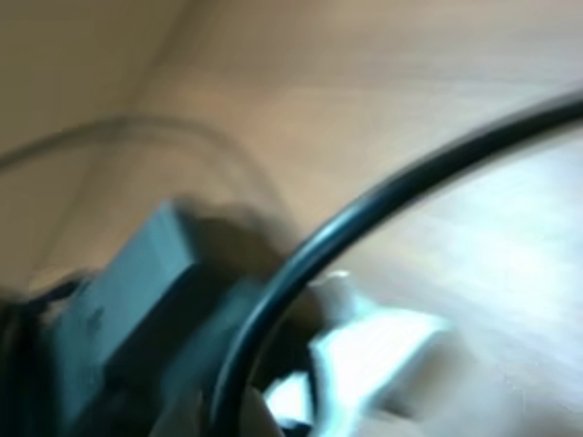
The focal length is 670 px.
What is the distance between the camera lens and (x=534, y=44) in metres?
0.460

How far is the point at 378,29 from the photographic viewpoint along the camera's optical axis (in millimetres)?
583

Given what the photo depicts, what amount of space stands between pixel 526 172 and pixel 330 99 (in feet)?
0.693

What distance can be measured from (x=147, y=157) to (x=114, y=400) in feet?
2.033

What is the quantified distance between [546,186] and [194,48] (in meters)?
0.533

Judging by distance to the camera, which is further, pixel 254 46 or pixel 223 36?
pixel 223 36

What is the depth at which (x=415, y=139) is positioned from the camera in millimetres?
501

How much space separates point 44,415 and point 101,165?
0.700m

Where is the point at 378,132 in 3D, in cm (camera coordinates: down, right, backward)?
(-6.8, 6.6, -53.0)

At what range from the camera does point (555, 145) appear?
420 millimetres

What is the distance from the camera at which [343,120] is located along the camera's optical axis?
566 millimetres

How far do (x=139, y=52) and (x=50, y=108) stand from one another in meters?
0.138

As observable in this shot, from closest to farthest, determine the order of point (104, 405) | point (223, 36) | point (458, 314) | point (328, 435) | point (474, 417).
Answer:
point (104, 405), point (328, 435), point (474, 417), point (458, 314), point (223, 36)

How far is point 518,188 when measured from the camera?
42.3 cm

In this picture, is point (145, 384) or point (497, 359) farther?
point (497, 359)

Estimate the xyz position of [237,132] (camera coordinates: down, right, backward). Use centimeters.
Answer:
(-8.7, -5.6, -67.2)

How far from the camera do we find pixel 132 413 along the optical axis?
20.2 cm

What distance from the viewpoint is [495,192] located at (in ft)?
1.424

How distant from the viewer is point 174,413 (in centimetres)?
8.1

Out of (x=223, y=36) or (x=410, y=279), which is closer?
(x=410, y=279)

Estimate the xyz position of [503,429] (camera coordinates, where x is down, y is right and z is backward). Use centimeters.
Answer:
(11.0, 10.9, -37.1)

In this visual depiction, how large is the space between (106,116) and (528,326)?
634mm

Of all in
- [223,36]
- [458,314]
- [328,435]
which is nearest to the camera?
[328,435]
